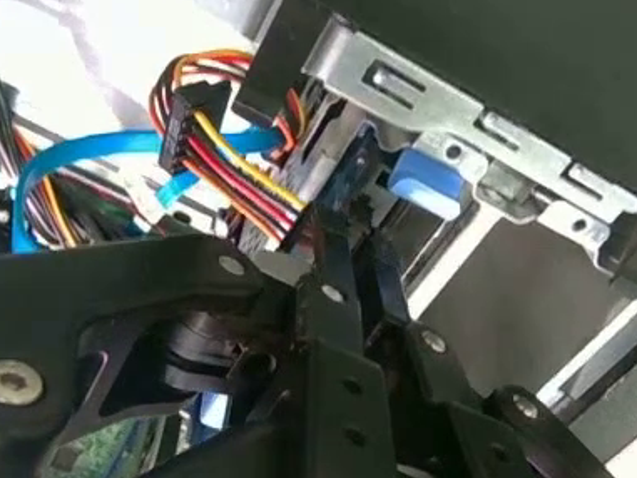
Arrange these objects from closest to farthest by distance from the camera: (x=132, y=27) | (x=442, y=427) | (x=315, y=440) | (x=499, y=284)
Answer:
(x=315, y=440)
(x=442, y=427)
(x=499, y=284)
(x=132, y=27)

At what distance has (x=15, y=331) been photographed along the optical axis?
7.7cm

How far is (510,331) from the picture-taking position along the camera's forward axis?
225mm

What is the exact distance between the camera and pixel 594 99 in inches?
4.93

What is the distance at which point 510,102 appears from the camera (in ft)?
0.412

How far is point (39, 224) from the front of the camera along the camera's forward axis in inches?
10.31

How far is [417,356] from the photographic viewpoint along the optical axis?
0.123m

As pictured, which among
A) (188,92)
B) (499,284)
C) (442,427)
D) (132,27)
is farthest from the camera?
(132,27)

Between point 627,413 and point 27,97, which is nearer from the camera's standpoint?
point 627,413

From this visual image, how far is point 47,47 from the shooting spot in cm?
29.4

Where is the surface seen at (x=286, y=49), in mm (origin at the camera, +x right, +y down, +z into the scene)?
(-6, -35, 126)

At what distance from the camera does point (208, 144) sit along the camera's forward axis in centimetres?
15.7

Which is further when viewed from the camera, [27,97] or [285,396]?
[27,97]

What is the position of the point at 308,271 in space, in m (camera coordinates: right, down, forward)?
(-0.002, 0.006, 0.129)

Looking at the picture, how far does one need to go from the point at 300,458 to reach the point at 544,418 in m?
0.062

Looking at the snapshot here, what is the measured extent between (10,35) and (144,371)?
0.789 ft

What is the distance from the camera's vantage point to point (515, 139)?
0.441 ft

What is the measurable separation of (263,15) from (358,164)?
1.79 inches

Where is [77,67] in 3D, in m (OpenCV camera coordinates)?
(-0.108, -0.077, 0.299)

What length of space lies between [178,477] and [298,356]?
3.0cm

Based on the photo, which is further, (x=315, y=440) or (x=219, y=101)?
(x=219, y=101)
